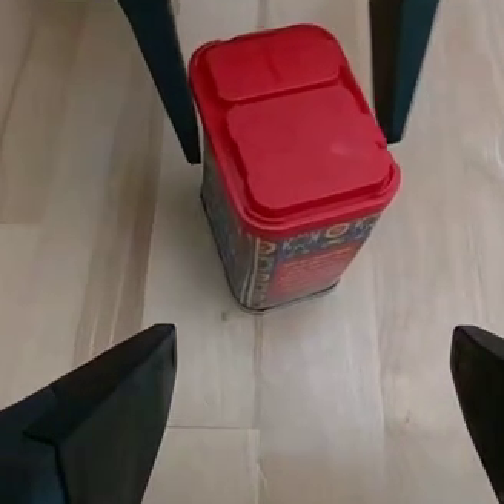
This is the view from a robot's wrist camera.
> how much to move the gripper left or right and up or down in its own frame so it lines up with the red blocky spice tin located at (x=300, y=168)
Move 0.2 cm left and 3.2 cm up.
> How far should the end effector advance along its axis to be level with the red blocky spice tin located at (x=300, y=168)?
It's 3.6 cm.
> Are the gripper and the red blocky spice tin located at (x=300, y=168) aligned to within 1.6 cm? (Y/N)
N
